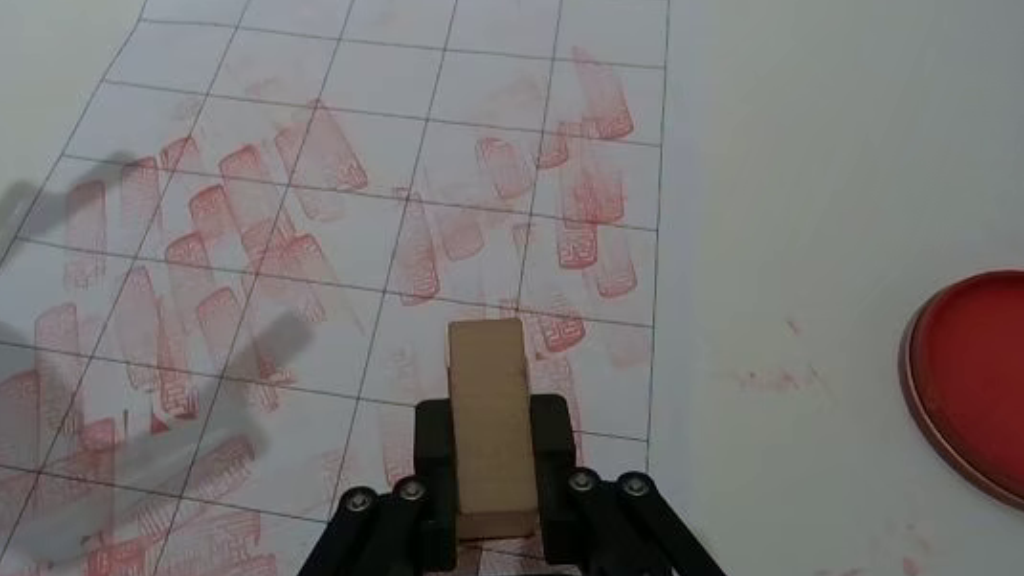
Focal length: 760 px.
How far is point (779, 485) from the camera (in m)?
0.198
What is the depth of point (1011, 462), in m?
0.196
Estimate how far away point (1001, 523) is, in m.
0.192
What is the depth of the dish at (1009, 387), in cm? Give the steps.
True size ~ 6.4 cm
Edges: (993, 272), (993, 496)
Size in the image = 496 - 272 = 224 px
Distance = focal length * true size / size in the image = 760 * 6.4 / 224 = 21.7 cm
